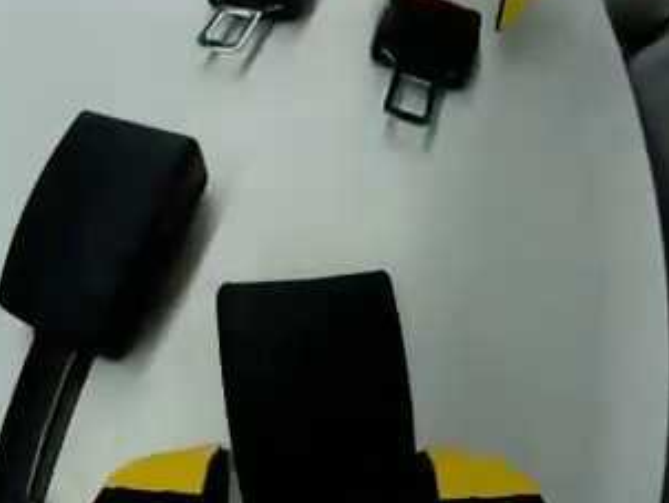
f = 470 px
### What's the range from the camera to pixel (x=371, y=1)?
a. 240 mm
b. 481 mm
a

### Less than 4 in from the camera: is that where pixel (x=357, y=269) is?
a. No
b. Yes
a

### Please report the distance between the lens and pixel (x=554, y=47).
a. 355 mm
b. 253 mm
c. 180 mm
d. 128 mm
b

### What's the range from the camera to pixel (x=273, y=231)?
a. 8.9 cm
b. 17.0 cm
b

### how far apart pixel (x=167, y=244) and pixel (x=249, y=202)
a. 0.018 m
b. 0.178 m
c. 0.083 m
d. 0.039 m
d

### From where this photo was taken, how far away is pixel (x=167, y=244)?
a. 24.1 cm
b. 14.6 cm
b

